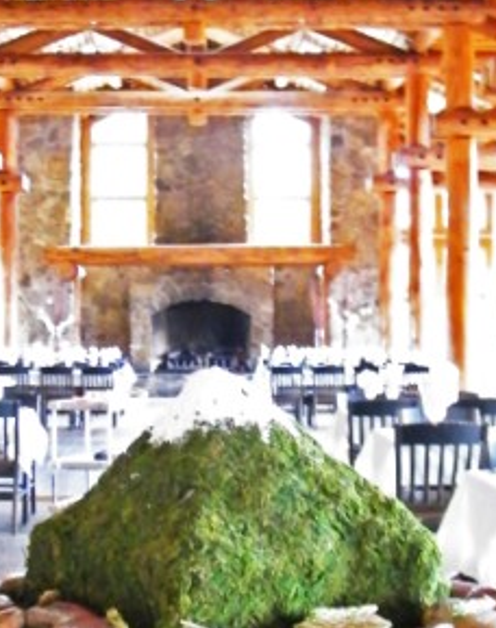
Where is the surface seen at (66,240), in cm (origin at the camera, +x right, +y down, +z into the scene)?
(-295, -120, 2327)

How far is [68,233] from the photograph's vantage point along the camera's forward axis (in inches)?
917

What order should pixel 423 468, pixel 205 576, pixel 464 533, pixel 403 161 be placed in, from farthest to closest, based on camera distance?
pixel 403 161 > pixel 423 468 > pixel 464 533 > pixel 205 576

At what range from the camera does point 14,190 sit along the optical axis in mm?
19781

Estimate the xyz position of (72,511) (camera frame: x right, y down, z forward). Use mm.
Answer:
(-237, 268, 1934)

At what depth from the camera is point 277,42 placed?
23001 mm

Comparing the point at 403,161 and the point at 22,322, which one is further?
the point at 22,322

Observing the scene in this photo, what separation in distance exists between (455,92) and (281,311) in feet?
28.1

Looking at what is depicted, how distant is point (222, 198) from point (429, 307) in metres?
5.66

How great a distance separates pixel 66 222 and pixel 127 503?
855 inches

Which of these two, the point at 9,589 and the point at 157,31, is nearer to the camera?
the point at 9,589

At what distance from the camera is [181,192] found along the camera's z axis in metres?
23.5

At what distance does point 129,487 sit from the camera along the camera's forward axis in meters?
1.83

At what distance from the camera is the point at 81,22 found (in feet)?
52.1

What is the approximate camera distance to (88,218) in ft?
77.3

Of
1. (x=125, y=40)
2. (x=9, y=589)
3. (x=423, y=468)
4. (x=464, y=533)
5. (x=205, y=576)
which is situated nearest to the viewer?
(x=205, y=576)

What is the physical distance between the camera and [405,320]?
21839 millimetres

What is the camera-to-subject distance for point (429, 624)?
1749 mm

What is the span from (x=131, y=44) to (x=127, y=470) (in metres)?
19.4

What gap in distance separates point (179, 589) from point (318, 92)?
2057 centimetres

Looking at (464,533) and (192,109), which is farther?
(192,109)

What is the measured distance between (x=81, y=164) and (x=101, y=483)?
71.8ft

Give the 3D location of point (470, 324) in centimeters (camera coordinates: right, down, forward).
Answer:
(239, 12, 1545)
